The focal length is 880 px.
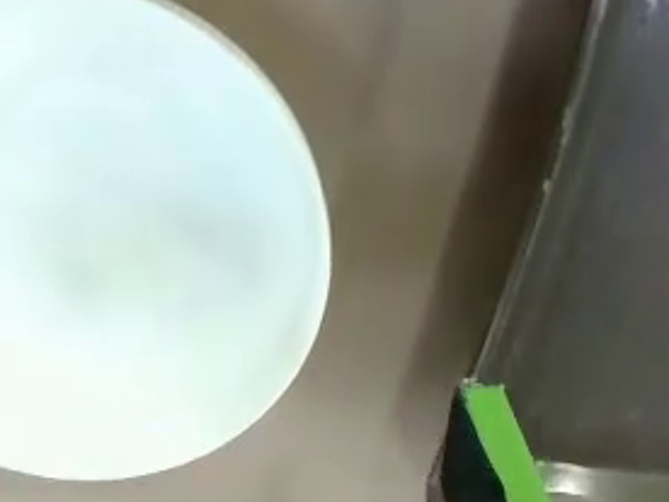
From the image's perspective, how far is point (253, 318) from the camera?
6.88 inches

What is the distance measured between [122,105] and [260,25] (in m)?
0.053

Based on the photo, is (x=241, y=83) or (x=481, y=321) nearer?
(x=241, y=83)

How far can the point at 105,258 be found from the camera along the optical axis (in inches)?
6.67

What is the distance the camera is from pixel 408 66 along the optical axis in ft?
0.660

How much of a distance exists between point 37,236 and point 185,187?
0.105 feet

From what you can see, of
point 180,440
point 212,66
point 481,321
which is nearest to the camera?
point 212,66

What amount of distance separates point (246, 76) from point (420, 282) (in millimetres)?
93

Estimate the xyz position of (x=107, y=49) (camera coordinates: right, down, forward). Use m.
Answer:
(-0.039, -0.035, 0.148)

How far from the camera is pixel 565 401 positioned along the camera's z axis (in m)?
0.243

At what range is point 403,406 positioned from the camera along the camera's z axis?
0.244 metres

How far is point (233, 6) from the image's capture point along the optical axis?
0.633 feet

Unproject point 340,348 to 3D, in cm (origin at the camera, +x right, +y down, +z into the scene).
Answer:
(0.2, 2.6, 23.5)

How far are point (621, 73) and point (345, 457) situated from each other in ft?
0.427

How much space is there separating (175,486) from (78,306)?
0.331 ft

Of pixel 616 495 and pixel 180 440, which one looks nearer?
pixel 180 440

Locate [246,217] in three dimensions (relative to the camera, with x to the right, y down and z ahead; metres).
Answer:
(-0.017, -0.006, 0.165)

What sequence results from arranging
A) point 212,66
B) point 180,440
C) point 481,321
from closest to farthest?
point 212,66, point 180,440, point 481,321

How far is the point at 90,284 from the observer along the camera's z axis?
0.563 ft

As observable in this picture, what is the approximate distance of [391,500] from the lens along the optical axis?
10.25 inches

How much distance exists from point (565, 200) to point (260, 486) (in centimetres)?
12.1

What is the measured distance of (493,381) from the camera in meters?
0.234
